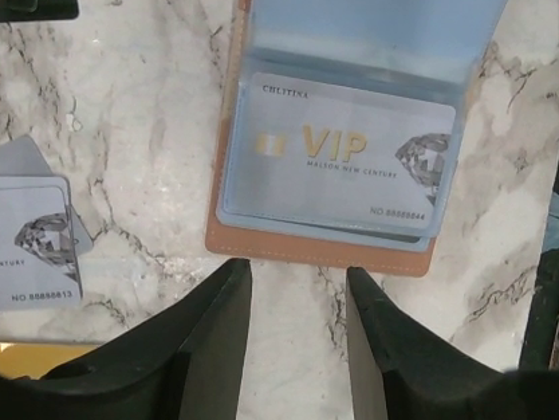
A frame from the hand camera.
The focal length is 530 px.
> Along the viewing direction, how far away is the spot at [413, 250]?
About 0.237 m.
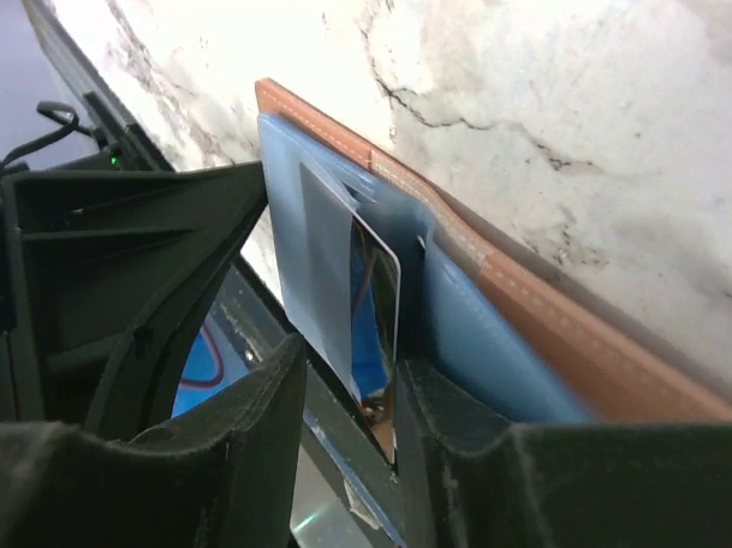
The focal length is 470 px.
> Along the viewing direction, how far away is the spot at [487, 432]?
About 0.073 m.
